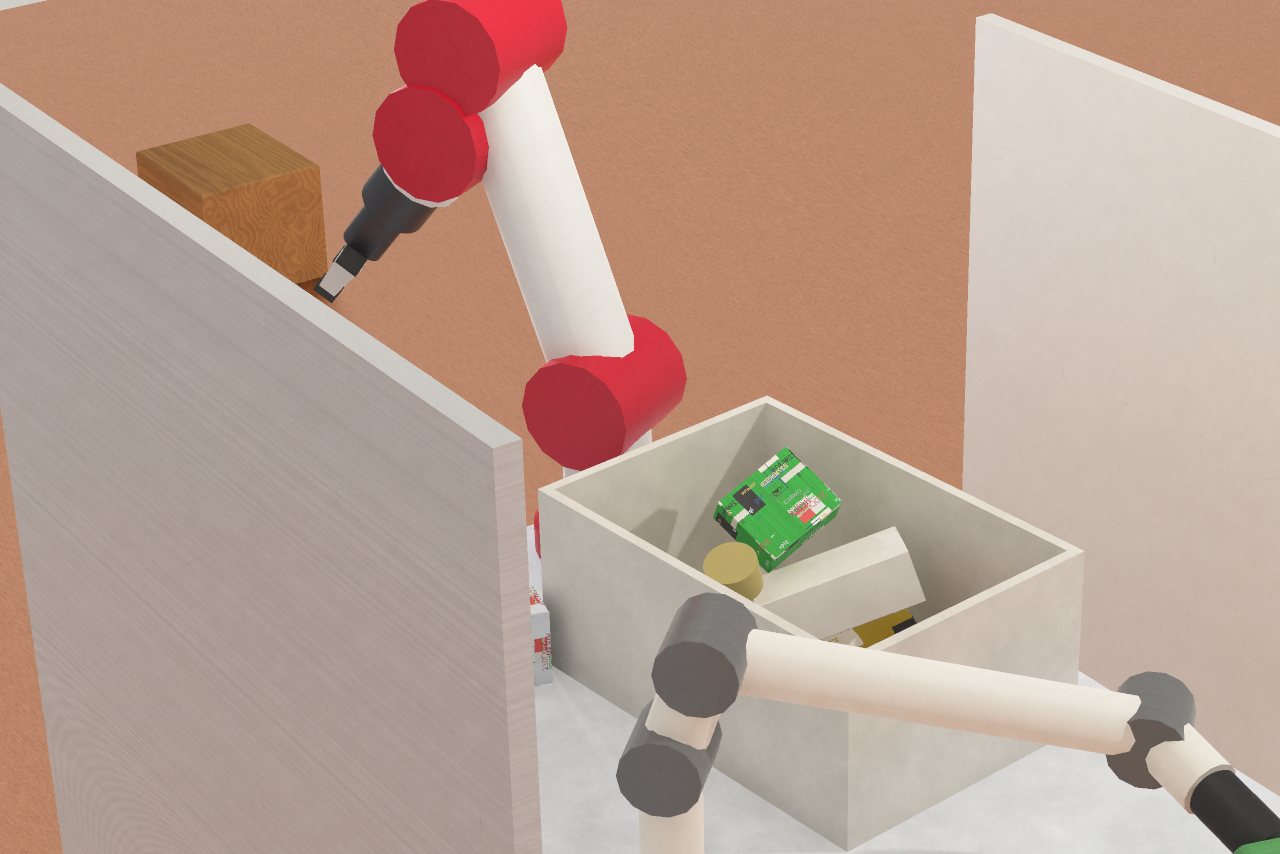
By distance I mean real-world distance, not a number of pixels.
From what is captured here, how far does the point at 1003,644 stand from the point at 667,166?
11.977 feet

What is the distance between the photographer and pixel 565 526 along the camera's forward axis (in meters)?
2.435

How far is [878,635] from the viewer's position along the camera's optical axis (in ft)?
8.000

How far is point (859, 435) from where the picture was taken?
15.775ft

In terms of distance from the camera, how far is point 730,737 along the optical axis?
92.19 inches

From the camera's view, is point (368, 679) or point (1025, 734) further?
point (1025, 734)

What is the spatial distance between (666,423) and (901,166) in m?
1.213

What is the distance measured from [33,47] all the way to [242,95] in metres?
0.621

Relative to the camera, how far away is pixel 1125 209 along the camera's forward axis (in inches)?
108.08

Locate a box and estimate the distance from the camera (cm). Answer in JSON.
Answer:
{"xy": [844, 586], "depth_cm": 238.6}

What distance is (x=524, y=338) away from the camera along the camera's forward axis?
203.71 inches

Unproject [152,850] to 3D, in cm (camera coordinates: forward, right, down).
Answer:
(237.9, -39.9, 34.6)

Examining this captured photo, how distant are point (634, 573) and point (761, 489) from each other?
15.5 centimetres

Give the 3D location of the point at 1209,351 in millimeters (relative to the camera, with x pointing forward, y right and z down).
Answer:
(2703, 529, -70)

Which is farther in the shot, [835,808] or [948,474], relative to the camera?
[948,474]

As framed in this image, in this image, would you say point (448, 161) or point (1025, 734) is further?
point (448, 161)

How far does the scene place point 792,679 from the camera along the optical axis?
6.618 ft

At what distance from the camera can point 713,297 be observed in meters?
5.310
